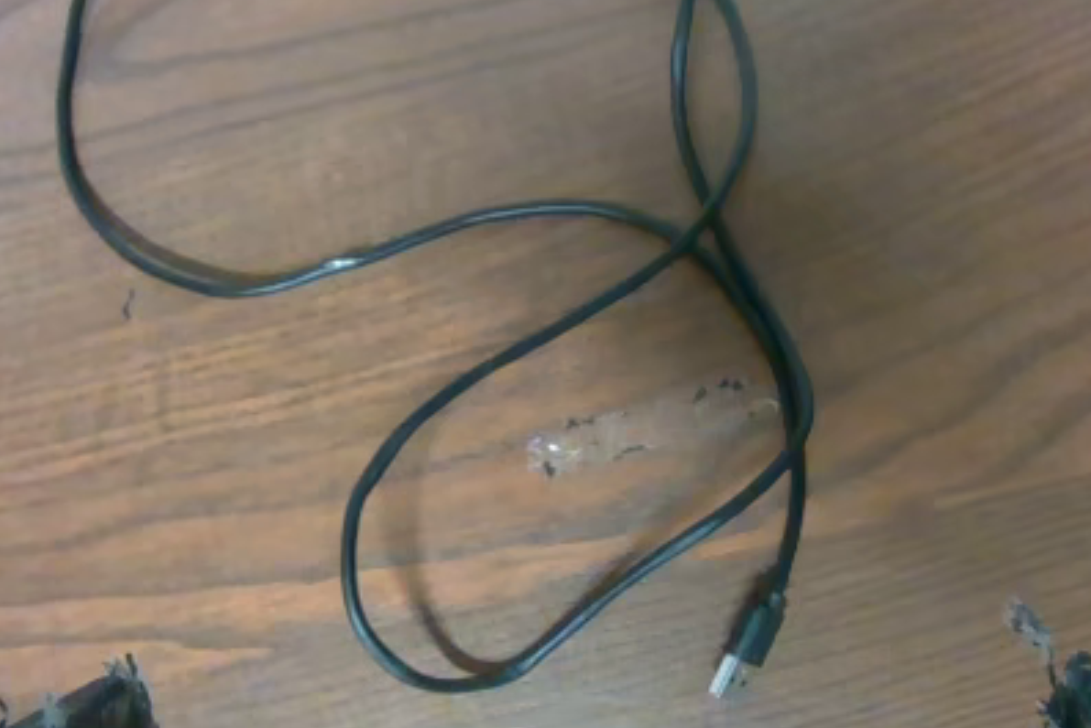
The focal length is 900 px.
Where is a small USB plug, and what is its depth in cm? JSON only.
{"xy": [762, 619], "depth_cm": 26.4}
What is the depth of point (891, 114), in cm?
30.0
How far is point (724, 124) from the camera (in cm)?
30.9
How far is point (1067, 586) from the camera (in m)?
0.260
